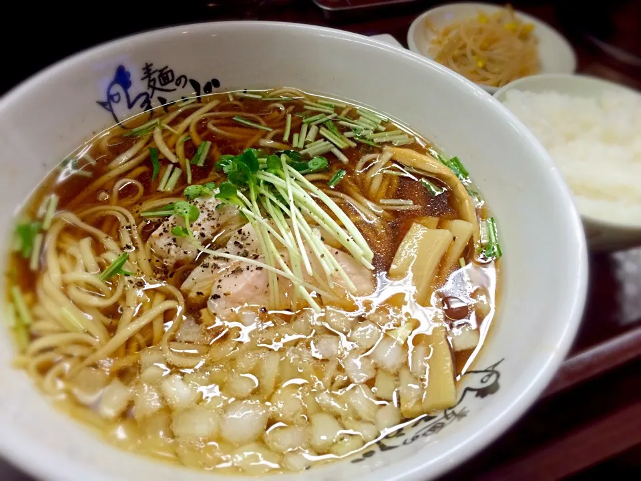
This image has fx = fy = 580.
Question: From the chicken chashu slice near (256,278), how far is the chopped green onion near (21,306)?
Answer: 0.078 metres.

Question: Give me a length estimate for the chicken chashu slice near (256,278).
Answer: 0.066 metres.

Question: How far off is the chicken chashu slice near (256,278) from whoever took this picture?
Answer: 0.202 metres.

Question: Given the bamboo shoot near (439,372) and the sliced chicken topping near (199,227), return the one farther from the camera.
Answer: The sliced chicken topping.

